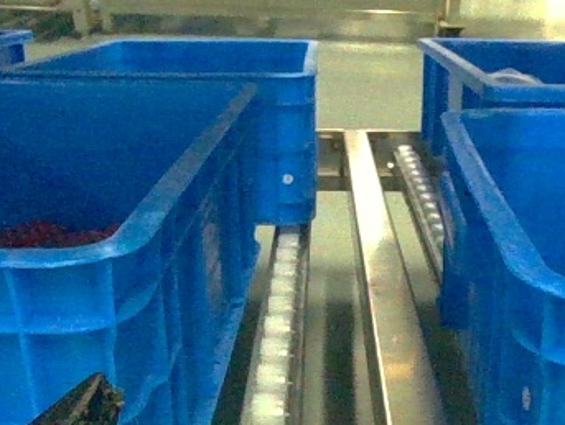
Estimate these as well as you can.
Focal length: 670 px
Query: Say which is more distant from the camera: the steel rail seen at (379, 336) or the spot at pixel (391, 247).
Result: the spot at pixel (391, 247)
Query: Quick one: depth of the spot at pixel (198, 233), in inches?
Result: roughly 14.9 in
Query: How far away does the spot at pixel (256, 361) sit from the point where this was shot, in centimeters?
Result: roughly 50.8 cm
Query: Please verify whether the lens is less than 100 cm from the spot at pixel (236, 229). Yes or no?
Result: yes
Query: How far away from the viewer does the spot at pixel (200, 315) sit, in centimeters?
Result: roughly 40.1 cm
